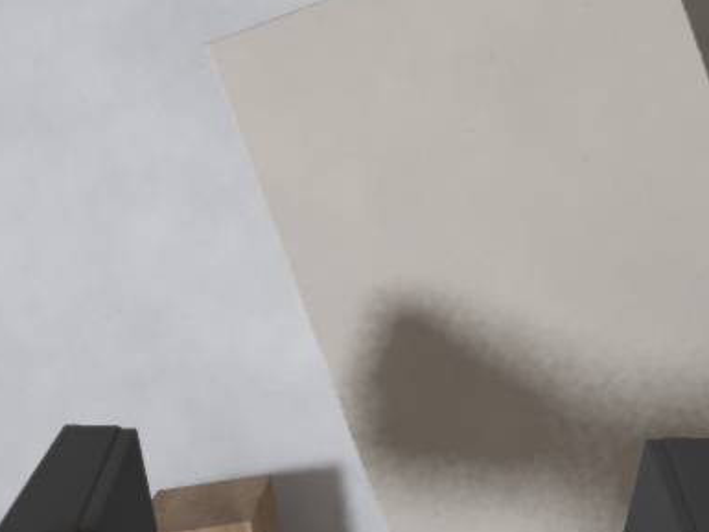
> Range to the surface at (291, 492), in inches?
~10.5 in
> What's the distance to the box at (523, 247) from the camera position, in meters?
~0.183 m
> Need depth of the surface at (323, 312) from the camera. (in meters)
~0.187 m
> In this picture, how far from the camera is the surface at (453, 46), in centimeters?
~17.9 cm
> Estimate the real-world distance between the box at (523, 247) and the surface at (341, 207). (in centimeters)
~4.4 cm
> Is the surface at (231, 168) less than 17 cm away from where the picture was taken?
no
